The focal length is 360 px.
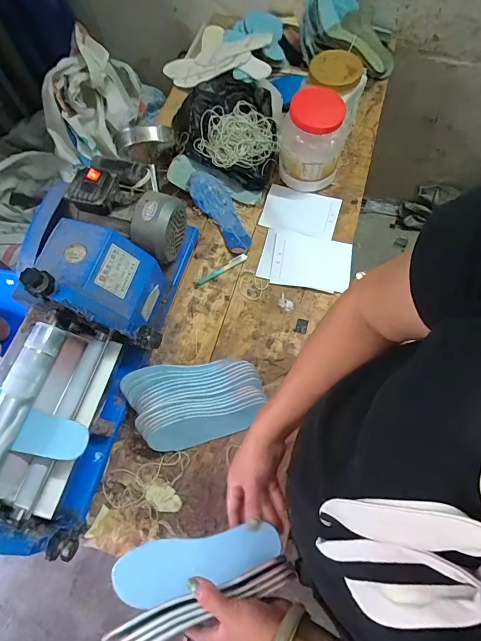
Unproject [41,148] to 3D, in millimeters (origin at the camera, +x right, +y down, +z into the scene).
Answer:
(-813, -704, 1491)

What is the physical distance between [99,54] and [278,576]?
52.44 inches

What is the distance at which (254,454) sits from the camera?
18.54 inches

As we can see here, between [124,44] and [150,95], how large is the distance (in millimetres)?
245

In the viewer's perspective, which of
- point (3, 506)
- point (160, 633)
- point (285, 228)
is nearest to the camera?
point (160, 633)

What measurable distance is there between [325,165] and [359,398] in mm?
644

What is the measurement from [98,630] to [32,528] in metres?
0.89

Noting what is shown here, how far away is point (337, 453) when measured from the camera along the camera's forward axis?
0.33 meters

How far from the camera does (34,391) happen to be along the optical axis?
565mm

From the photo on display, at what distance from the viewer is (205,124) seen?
91.0 cm

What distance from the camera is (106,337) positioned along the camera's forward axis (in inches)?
26.10

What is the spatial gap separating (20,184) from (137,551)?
1.45 m

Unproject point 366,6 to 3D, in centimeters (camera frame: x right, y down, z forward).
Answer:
(33.0, -82.0, 95.2)

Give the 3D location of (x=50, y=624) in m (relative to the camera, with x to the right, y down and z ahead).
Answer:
(-0.597, 0.955, 1.146)

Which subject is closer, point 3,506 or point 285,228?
point 3,506

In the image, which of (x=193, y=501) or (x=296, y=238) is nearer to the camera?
(x=193, y=501)

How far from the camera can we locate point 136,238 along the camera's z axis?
70.5 centimetres

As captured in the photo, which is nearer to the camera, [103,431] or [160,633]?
[160,633]

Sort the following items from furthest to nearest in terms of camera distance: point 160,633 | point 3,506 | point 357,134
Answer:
point 357,134 → point 3,506 → point 160,633

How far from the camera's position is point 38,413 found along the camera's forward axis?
55.8 centimetres

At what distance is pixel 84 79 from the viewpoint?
1055mm

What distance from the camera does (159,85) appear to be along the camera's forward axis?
157.5cm

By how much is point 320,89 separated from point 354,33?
37.9 cm
